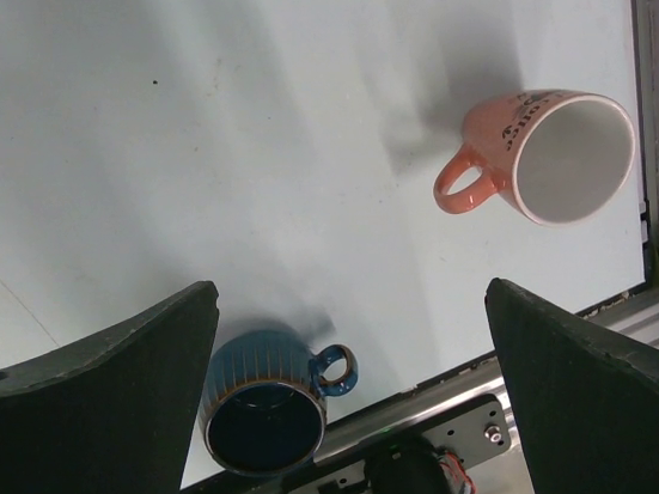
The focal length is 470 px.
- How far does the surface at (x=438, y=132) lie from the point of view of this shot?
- 11.6 inches.
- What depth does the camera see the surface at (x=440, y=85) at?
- 11.1 inches.
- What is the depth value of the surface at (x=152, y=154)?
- 10.7 inches.
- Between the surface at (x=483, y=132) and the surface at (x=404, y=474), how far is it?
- 10.8 inches.
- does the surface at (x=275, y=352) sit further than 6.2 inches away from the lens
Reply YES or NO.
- YES.
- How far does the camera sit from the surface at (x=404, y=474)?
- 14.8 inches.
